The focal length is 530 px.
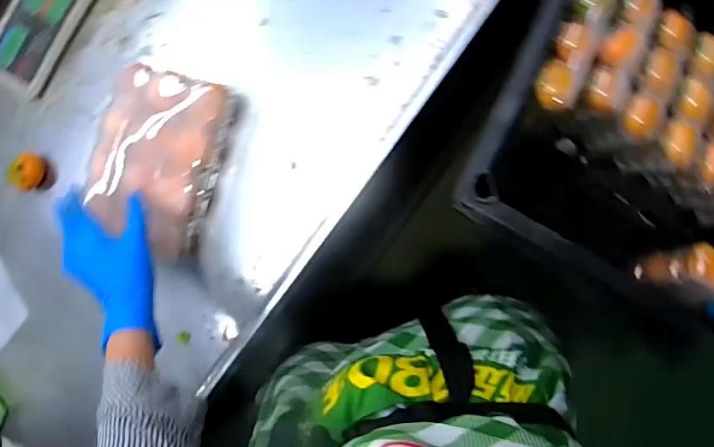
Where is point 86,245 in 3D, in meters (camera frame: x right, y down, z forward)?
(-0.269, 0.023, 0.475)

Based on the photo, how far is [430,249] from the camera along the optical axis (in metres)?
1.768

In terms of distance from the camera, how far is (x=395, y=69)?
54.7 centimetres

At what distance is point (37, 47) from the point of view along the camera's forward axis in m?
0.603

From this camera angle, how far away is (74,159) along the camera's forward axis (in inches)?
25.07

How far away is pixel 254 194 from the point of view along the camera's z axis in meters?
0.584

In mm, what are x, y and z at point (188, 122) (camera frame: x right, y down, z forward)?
(-184, -110, 545)

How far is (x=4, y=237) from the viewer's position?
0.659 m

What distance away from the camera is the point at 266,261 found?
23.07 inches

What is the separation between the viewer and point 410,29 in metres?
0.545

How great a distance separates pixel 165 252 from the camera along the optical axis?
21.99 inches
